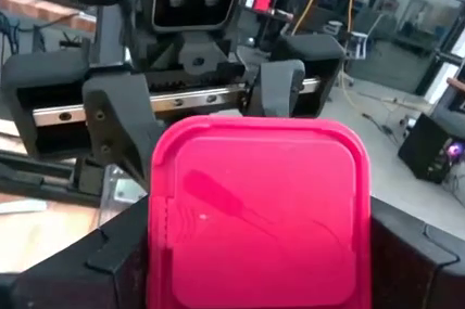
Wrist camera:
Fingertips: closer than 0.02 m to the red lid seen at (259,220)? nope
